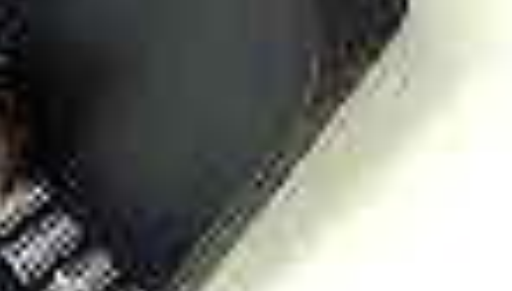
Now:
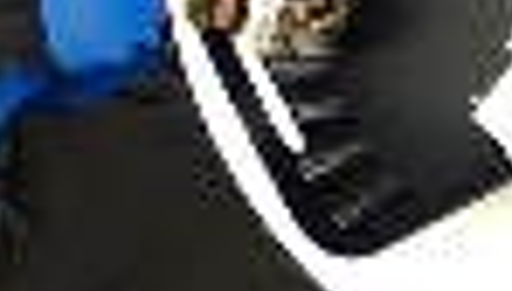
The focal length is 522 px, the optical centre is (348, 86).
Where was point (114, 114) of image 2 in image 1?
hidden
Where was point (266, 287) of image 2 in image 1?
out of view
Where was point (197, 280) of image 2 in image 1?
out of view
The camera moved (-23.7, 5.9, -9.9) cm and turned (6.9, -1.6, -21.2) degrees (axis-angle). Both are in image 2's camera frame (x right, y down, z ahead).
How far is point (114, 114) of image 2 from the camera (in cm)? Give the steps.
Match in image 1: hidden, so can't triangulate
Estimated depth ≈ 182.5 cm
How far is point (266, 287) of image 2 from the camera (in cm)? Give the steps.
Match in image 1: out of view, so can't triangulate
Estimated depth ≈ 152.0 cm
